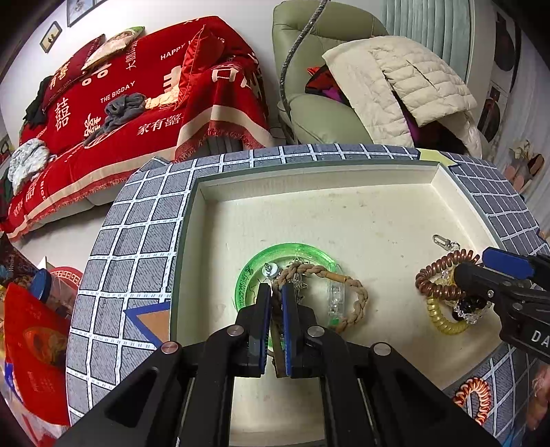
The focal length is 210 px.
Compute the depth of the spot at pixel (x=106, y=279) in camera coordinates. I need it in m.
0.156 meters.
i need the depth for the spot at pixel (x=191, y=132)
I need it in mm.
622 millimeters.
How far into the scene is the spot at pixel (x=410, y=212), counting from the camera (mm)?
191 millimeters.
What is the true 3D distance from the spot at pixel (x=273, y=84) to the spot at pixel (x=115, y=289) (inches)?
57.3 inches.
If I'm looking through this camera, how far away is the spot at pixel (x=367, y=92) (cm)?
44.1 centimeters.
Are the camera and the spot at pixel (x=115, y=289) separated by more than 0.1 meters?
Yes.
